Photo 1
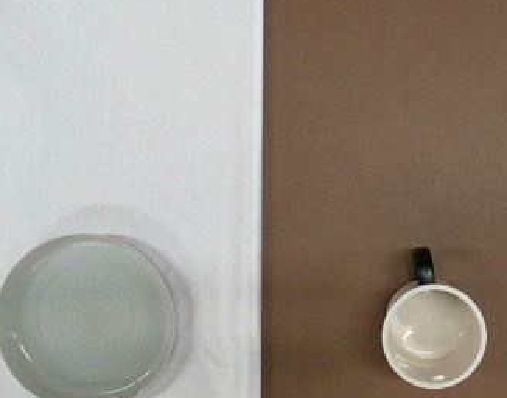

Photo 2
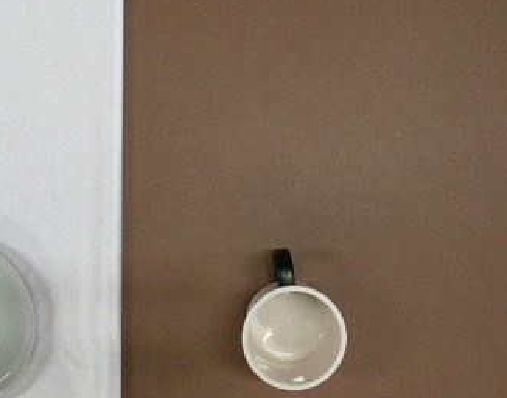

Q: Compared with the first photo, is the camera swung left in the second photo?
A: no
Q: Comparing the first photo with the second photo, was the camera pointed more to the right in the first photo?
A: no
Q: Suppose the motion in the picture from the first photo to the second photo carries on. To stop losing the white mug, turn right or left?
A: left
